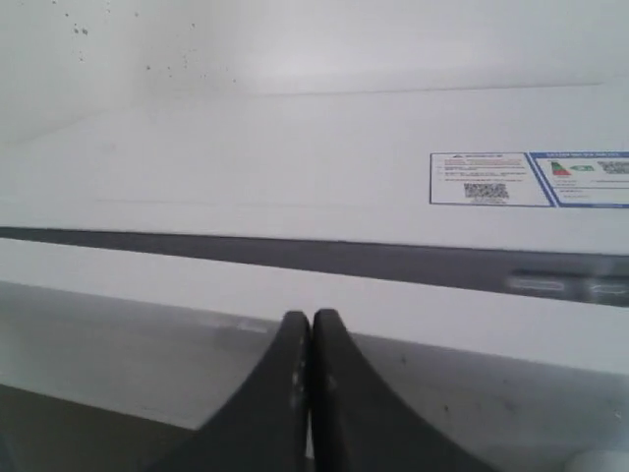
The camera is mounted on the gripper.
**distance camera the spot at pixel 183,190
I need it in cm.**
Somewhere near 23.4cm.

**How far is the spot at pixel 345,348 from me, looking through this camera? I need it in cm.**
Around 9.5cm.

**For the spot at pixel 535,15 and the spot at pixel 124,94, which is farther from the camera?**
The spot at pixel 124,94 sits farther back.

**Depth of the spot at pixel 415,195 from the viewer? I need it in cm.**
I'd estimate 20.4cm.

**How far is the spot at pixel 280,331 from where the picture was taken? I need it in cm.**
Approximately 10.2cm.

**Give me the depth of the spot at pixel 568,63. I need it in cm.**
Roughly 38.9cm from the viewpoint.

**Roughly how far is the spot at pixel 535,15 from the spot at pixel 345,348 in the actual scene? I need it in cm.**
It comes to 37.9cm.

